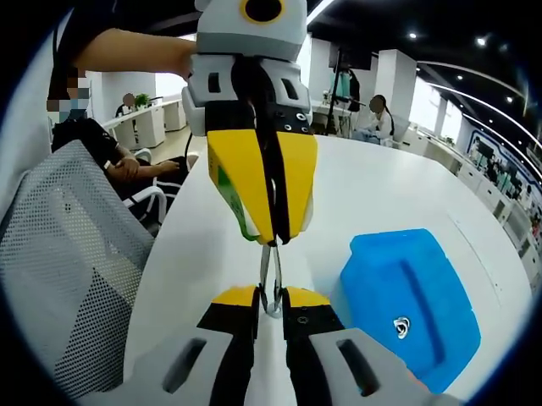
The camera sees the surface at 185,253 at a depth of 17.6cm.
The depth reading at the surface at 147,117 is 222.6cm.
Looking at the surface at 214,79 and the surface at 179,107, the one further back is the surface at 179,107.
